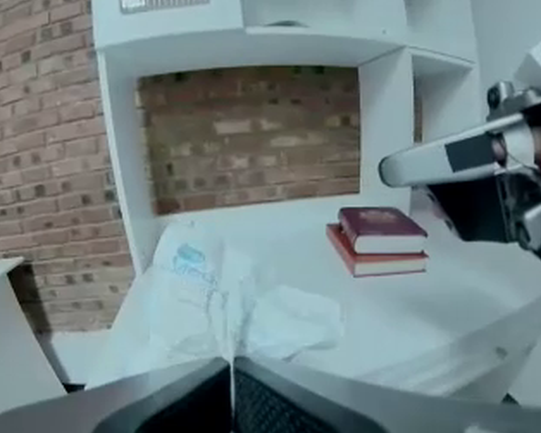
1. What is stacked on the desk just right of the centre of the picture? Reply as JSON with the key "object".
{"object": "two books"}
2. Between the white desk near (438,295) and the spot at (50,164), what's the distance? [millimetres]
About 1098 millimeters.
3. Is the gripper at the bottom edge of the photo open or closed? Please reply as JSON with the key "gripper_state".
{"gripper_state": "closed"}
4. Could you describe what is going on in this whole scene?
A white desk with shelving above it stands against a brick-patterned wall. Two stacked books with reddish covers and a crumpled, whitish plastic bag with blue printing lie on the desk. Part of a robotic arm or gripper reaches in from the right, and the camera's own gripper shows at the bottom.
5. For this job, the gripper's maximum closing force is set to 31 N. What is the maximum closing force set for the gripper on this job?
31 N
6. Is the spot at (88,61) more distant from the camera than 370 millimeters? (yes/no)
Yes
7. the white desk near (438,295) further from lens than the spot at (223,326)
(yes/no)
Yes
